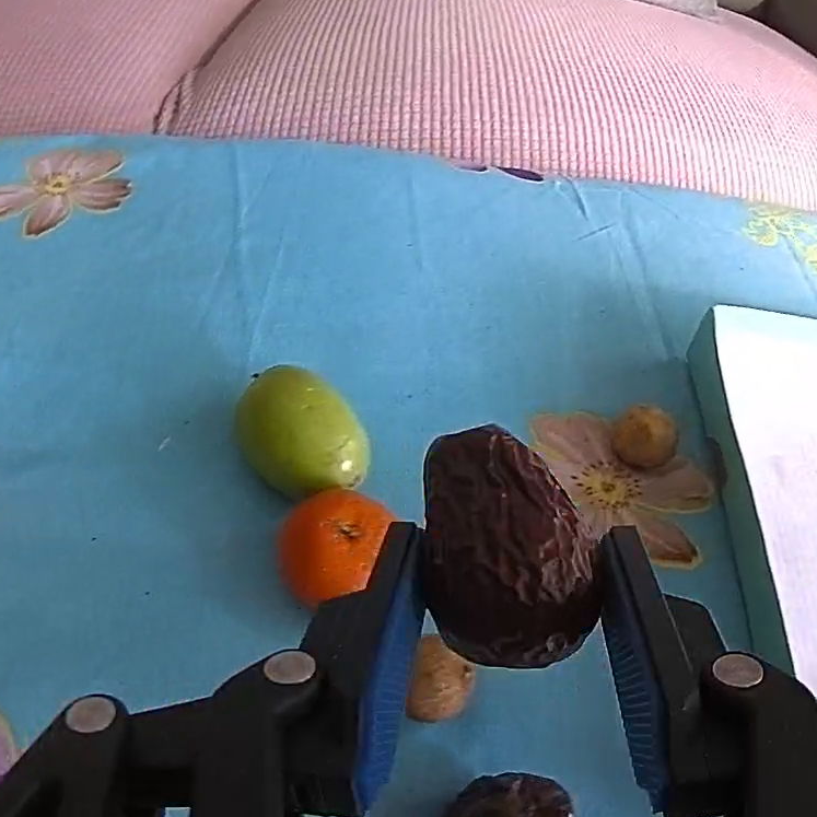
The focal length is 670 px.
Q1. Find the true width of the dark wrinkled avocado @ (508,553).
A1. 3.0 centimetres

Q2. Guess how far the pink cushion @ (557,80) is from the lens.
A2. 47.8 centimetres

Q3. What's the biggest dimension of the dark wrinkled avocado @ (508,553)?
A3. 4.3 centimetres

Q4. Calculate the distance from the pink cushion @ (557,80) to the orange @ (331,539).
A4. 40.7 centimetres

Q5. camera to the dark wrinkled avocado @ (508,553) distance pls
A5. 10.5 centimetres

